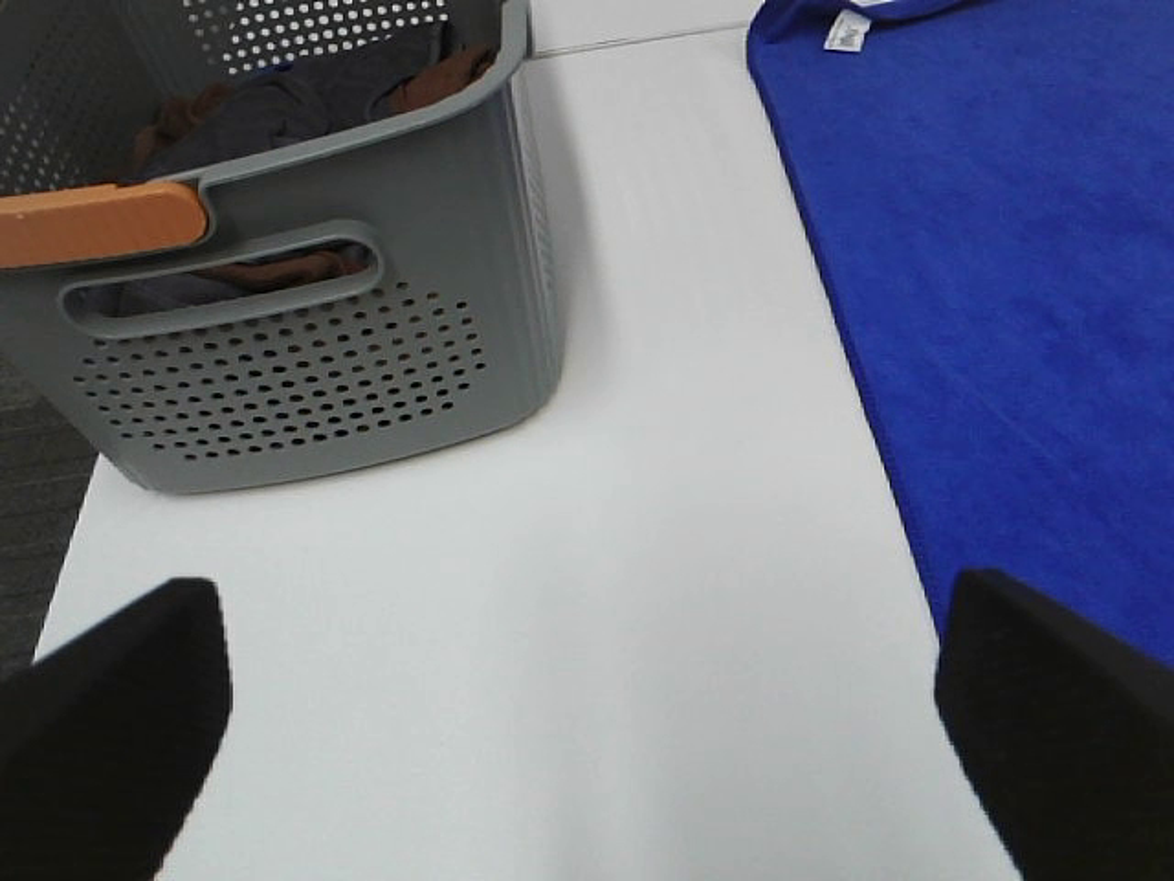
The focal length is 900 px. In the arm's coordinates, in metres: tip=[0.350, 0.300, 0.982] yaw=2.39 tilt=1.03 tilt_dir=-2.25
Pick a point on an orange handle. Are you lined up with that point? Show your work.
Orange handle: at (92, 221)
Where the gripper would land, going straight down: below the image
Error right in the image ≈ -0.169 m
Error up in the image ≈ 0.184 m
Image right, in the arm's axes = (cos(yaw), sin(yaw)) = (cos(2.39), sin(2.39)) = (-0.731, 0.683)
Image up, in the arm's axes = (-sin(yaw), cos(yaw)) = (-0.683, -0.731)
Move = error right × image right + error up × image up = -0.169 × (-0.731, 0.683) + 0.184 × (-0.683, -0.731) = (-0.002, -0.250) m
New position = tip + move = (0.350, 0.300) + (-0.002, -0.250) = (0.348, 0.050) m
Length of the move = √((-0.002)² + (-0.250)²) = 0.250 m
Lined up (within 0.02 m)? 0.250 ≥ 0.02, so no
